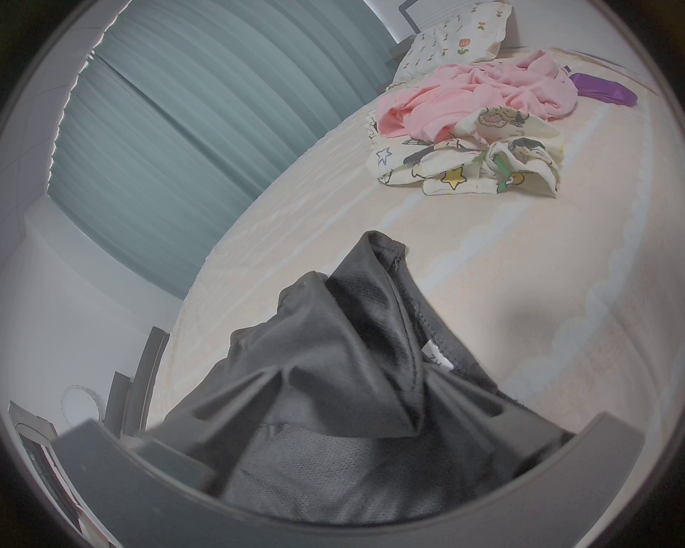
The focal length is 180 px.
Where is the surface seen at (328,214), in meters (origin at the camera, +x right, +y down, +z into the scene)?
(-0.019, -0.081, 0.247)

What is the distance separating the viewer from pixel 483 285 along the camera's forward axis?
87 mm

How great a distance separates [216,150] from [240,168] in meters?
0.236

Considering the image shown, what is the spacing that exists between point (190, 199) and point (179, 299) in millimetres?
1436

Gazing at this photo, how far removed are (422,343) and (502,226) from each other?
0.091m

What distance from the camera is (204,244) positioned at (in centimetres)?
155.9

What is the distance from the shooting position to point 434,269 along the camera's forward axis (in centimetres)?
11.1

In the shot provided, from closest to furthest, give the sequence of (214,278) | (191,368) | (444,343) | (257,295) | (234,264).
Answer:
1. (444,343)
2. (257,295)
3. (191,368)
4. (234,264)
5. (214,278)

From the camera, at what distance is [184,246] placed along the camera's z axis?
1517 millimetres

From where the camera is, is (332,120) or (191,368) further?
(332,120)

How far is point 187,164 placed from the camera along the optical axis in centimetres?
104.8

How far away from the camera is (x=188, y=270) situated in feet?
5.619

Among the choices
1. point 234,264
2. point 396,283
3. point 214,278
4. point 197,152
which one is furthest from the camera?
point 197,152

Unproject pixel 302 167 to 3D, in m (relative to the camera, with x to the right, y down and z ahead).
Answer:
(-0.150, -0.400, 0.630)

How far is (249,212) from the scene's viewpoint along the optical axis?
862 millimetres

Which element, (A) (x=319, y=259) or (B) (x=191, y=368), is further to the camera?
(B) (x=191, y=368)

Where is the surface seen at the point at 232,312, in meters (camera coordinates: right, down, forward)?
(-0.180, 0.063, 0.274)

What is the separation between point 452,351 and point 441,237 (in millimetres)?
77

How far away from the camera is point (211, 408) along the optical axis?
5.6 cm

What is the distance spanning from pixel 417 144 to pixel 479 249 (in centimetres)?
12.7

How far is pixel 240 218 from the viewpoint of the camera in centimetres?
99.2

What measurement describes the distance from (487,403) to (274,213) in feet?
1.656

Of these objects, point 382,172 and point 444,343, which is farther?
point 382,172
